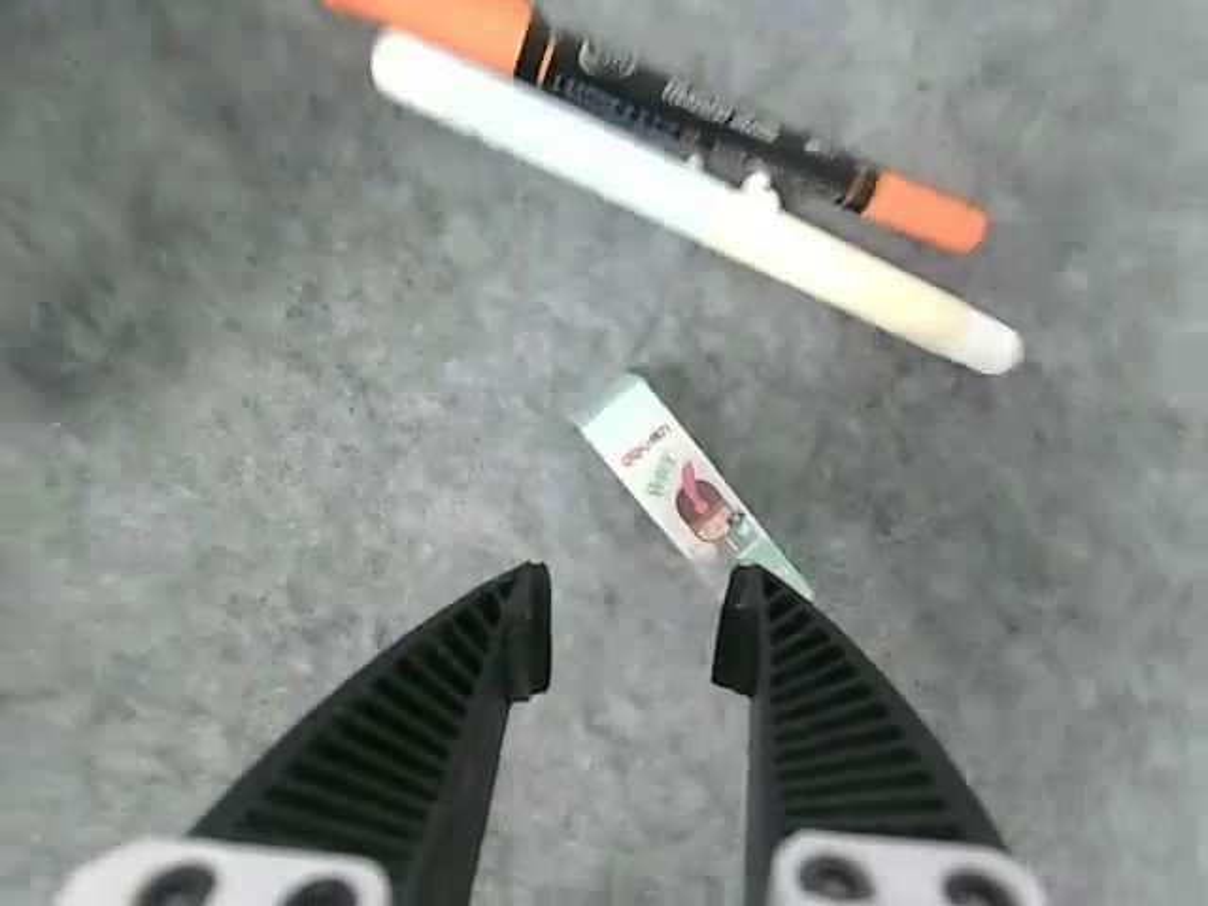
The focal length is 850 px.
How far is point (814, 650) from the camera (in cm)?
11.2
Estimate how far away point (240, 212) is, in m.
0.169
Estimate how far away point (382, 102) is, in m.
0.171
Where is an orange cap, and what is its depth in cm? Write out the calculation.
Location: (903, 206)
Opposite edges: (875, 193), (983, 239)
Size in pixels = sqrt((983 - 875)^2 + (239 - 193)^2) = 117 px
Real size ≈ 2.6 cm
Depth = focal length * real size / size in pixels = 850 * 2.6 / 117 = 18.9 cm
